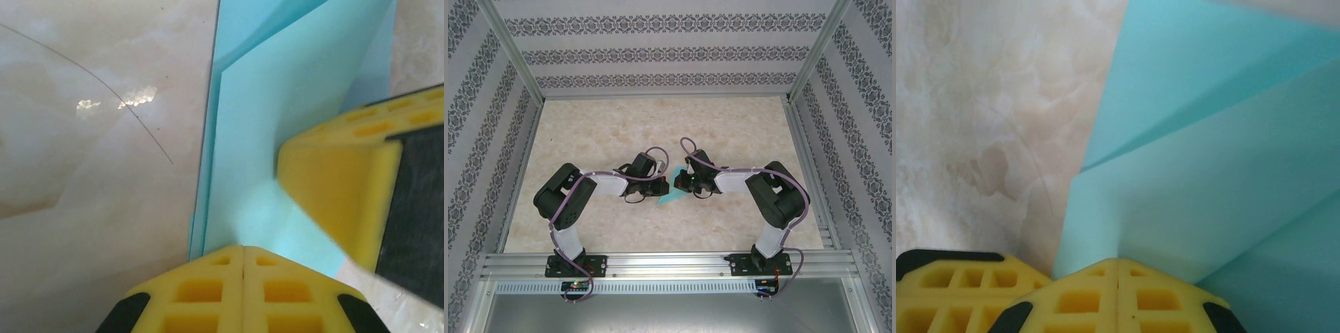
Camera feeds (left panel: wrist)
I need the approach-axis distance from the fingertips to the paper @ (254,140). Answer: roughly 1.7 centimeters
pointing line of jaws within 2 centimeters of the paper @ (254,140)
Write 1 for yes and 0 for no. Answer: 0
